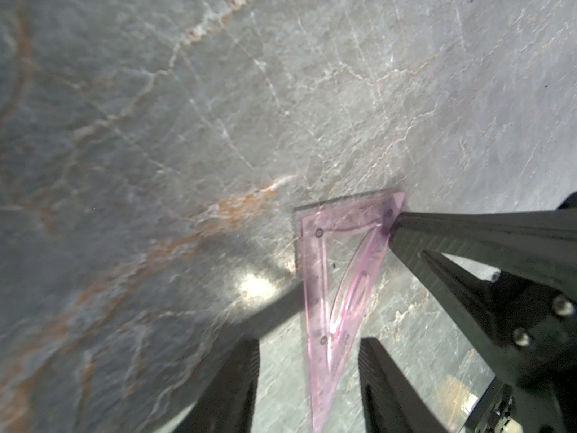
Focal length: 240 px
1. Need depth of the spot at pixel (174,341) from the camera.
[a] 4.6 centimeters
[b] 8.3 centimeters
[c] 2.6 centimeters
[b]
2. What's the z-distance of the spot at pixel (334,354) from the camera?
[a] 12.4 centimeters
[b] 22.2 centimeters
[c] 71.6 centimeters
[d] 39.9 centimeters
[a]
3. Estimate the distance from the camera to the spot at pixel (548,114).
[a] 44.4 centimeters
[b] 21.8 centimeters
[b]
4. Is the spot at pixel (323,324) further away from the camera than the spot at pixel (171,299)?
[a] No
[b] Yes
[b]
5. What distance is the spot at pixel (251,68) from the camera at?
[a] 7.8 centimeters
[b] 5.1 centimeters
[a]
6. I'd like the distance from the camera to the spot at pixel (177,65).
[a] 6.9 centimeters
[b] 14.9 centimeters
[c] 32.5 centimeters
[d] 3.2 centimeters
[a]
7. Please estimate how far the spot at pixel (251,68) lies from the spot at pixel (323,324).
[a] 4.0 centimeters
[b] 10.4 centimeters
[c] 6.5 centimeters
[b]
